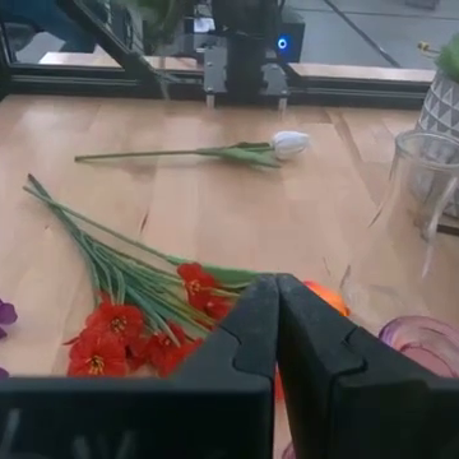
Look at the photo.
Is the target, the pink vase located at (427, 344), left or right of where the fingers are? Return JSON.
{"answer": "right"}

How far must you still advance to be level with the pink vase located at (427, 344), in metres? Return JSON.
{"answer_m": 0.017}

